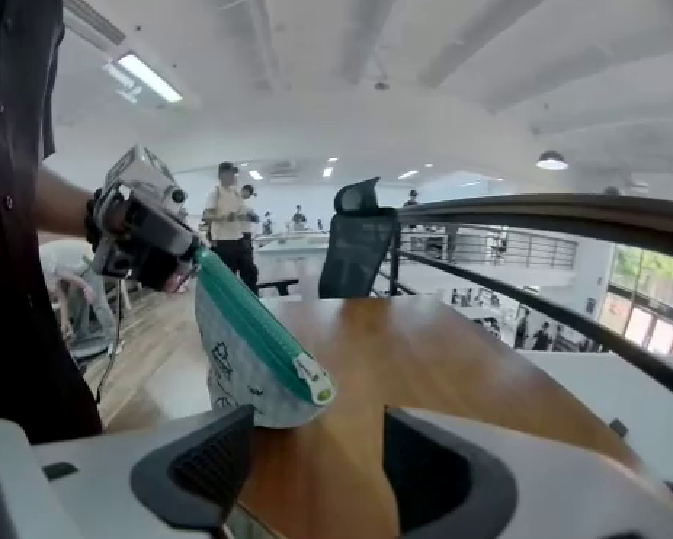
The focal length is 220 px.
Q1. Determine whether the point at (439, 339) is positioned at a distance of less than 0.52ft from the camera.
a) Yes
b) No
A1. b)

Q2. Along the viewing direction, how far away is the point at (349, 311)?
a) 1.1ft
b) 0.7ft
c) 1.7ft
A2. c)

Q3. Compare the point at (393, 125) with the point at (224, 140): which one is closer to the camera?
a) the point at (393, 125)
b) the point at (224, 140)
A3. b)

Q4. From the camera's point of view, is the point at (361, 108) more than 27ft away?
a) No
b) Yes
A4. a)

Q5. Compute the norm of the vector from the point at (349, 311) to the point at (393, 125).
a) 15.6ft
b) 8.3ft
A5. a)

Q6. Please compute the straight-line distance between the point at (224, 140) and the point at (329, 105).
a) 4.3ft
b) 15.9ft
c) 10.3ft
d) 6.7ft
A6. d)

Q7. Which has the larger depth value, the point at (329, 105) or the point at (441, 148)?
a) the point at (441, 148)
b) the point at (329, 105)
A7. a)

